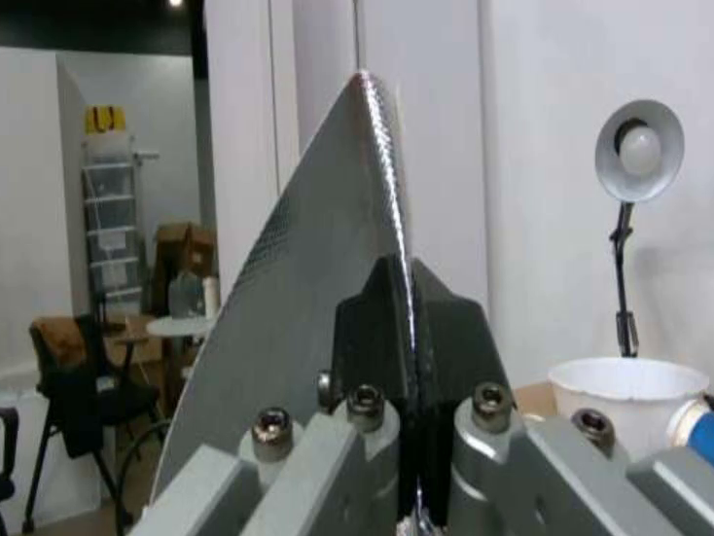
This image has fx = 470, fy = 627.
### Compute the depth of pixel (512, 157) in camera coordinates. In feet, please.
around 4.7 ft

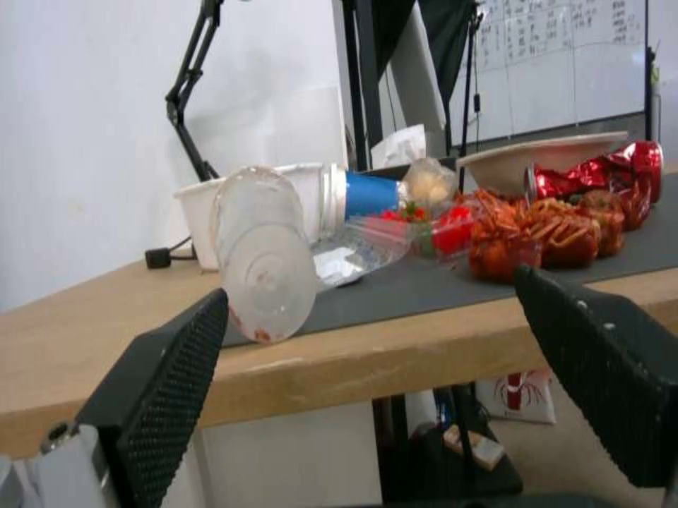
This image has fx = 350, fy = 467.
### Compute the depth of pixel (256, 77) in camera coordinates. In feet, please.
around 2.6 ft

